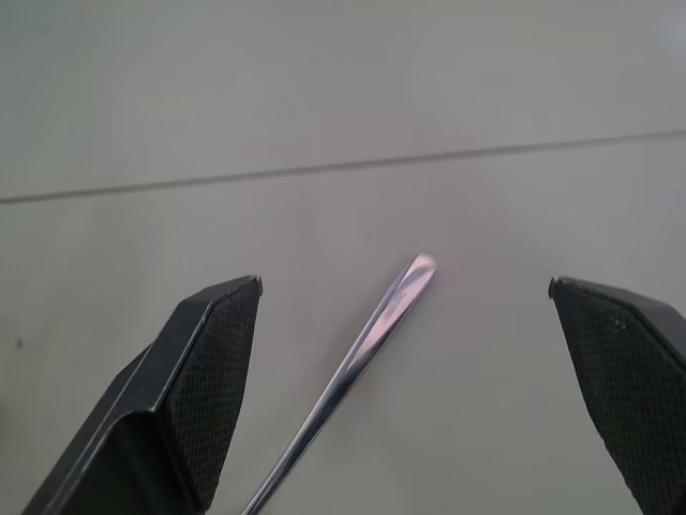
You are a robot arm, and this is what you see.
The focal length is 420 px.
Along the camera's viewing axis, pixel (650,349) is 6.7 centimetres out.
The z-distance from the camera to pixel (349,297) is 16.9 centimetres.
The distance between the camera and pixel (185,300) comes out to 7.9 centimetres.
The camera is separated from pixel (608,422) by 7.9 centimetres.
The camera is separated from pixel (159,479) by 6.0 centimetres.
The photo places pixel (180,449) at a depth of 6.2 centimetres.
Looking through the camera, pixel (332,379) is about 13.7 centimetres away.
